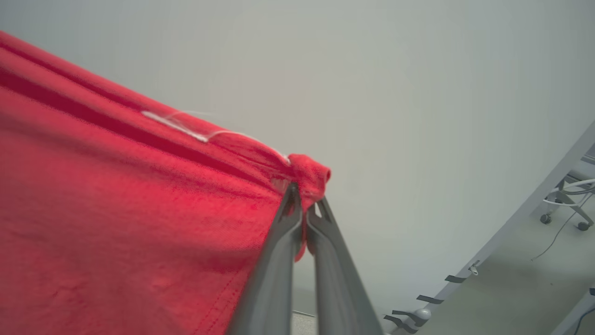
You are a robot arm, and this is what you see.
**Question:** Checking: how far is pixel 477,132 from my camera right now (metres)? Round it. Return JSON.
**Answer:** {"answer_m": 0.34}

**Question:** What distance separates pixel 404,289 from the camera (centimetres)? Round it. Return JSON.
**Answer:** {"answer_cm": 55}

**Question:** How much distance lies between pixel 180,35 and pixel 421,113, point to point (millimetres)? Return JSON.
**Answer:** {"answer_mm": 375}

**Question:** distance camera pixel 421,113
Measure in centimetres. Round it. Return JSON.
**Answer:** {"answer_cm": 34}

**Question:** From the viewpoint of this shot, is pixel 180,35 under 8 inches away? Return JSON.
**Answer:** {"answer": false}

